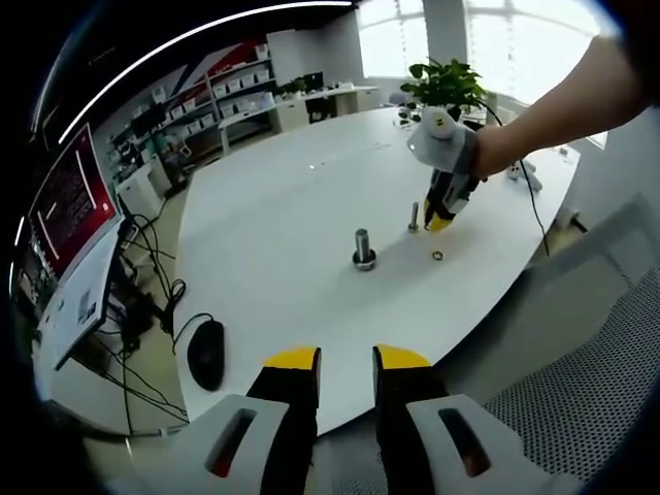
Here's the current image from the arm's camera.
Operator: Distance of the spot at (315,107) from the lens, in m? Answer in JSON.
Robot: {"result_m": 2.918}
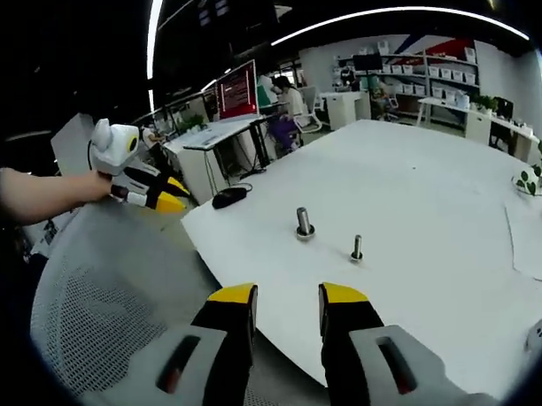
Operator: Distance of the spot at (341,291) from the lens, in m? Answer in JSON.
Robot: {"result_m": 0.088}
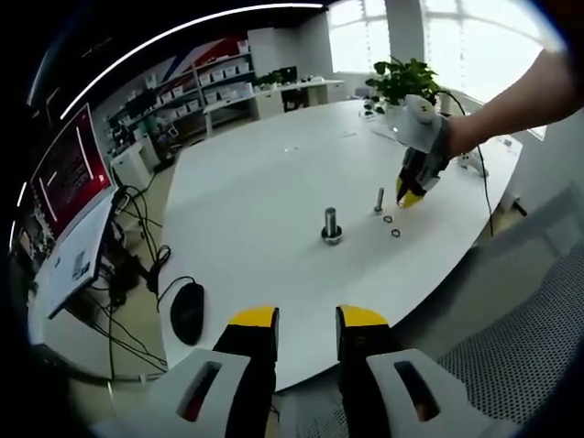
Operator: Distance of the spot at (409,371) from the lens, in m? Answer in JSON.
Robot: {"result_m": 0.044}
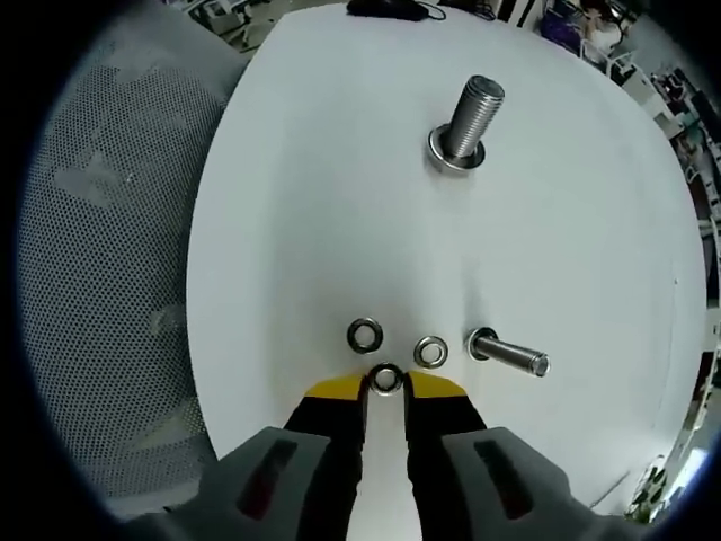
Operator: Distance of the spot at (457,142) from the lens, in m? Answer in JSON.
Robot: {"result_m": 0.114}
